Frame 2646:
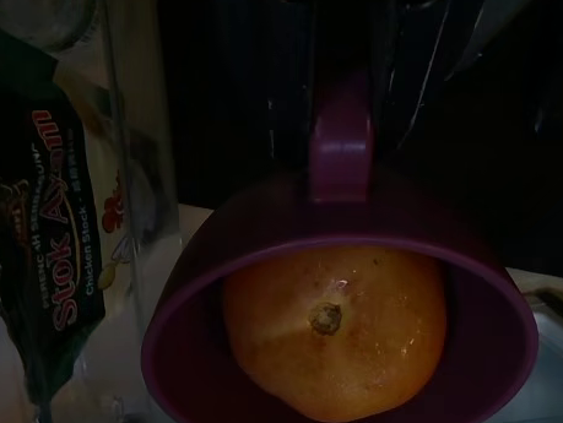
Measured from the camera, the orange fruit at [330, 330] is 0.112 metres away.
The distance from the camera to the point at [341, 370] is 0.116 metres.
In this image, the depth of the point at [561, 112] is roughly 0.691 metres.
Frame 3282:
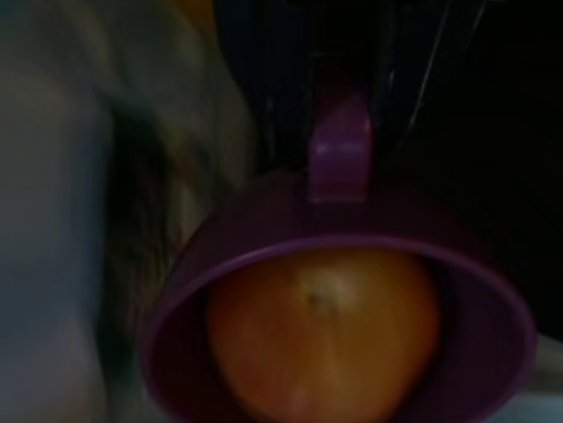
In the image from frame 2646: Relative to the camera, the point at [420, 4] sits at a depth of 0.064 metres.
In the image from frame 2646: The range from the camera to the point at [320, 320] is 0.112 metres.
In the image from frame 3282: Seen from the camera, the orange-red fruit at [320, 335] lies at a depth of 0.112 metres.
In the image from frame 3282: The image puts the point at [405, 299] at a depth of 0.114 metres.
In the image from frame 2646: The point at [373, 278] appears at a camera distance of 0.108 metres.
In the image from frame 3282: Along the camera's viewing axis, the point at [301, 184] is 0.100 metres out.
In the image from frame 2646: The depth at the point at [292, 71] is 0.070 metres.
